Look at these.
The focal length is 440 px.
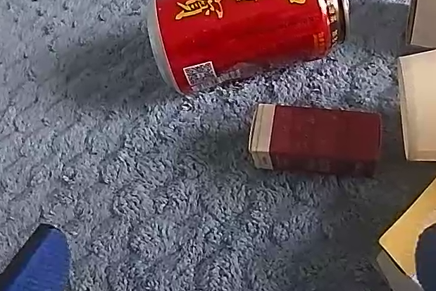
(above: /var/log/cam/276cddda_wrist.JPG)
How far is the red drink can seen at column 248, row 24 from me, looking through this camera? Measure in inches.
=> 9.2
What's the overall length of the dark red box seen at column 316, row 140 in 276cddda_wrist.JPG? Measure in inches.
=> 2.8
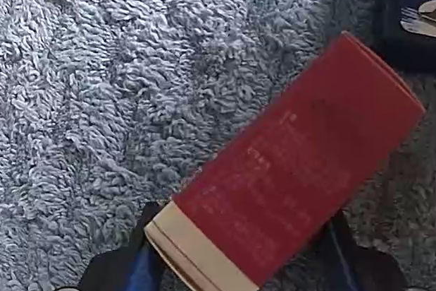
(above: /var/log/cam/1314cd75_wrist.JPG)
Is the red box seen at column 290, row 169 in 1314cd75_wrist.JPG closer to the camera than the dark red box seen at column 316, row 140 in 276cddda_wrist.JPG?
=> yes
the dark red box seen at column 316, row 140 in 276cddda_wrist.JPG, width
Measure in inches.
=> 1.4
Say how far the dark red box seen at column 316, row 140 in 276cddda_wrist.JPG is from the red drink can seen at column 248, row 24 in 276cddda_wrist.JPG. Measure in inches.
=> 2.8
